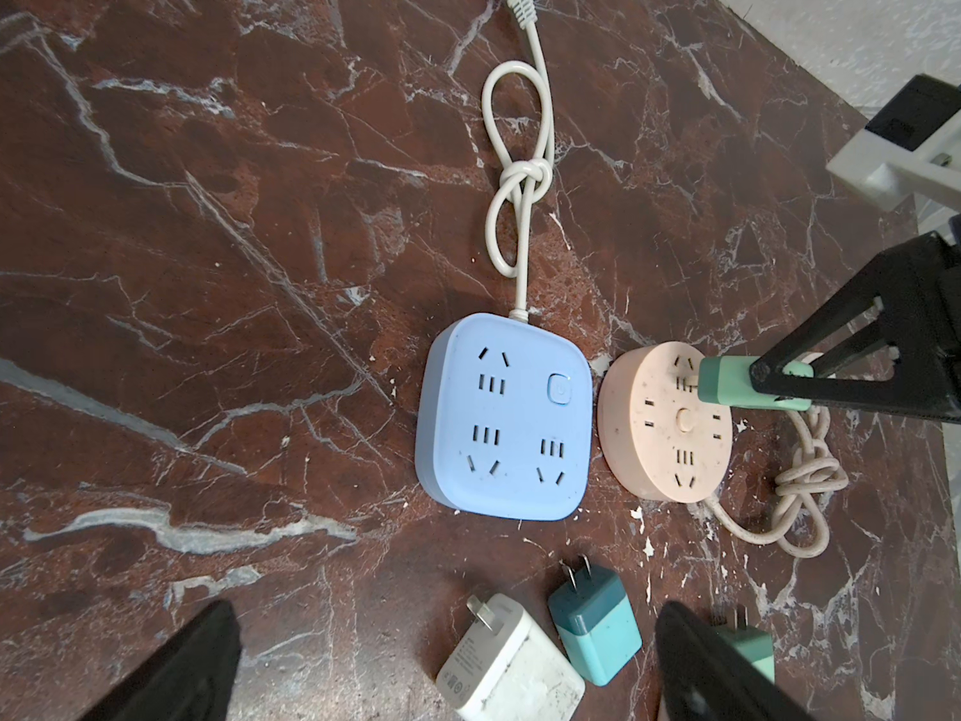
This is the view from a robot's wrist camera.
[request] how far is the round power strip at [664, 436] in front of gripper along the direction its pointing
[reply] 172 millimetres
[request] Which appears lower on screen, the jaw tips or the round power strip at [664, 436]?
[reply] The jaw tips
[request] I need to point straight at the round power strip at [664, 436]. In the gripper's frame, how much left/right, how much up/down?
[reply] 142 millimetres to the right; 67 millimetres down
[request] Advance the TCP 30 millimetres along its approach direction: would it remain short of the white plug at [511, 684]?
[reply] Yep
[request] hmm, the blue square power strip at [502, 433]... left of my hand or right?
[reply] Right
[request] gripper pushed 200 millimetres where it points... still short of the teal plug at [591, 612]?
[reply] Nope
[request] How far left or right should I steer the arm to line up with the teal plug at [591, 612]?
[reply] 81 millimetres to the right
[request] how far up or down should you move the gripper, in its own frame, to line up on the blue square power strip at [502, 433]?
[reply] 35 millimetres down
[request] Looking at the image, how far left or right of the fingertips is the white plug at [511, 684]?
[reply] 31 millimetres to the right
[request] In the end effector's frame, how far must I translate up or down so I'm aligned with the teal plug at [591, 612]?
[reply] 127 millimetres down
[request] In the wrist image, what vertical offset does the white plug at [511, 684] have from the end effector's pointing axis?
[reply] 128 millimetres down
